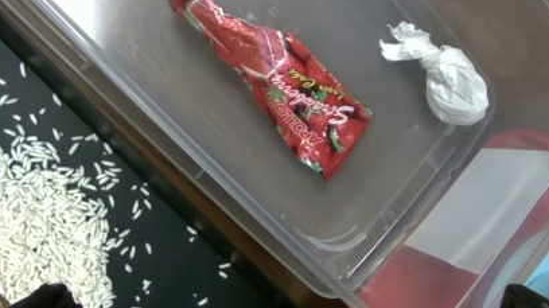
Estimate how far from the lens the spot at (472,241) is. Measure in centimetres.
21.7
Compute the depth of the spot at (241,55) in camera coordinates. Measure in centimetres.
24.6
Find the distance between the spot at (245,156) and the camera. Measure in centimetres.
25.8
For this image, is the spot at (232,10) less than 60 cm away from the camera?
yes
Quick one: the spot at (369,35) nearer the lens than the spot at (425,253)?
no
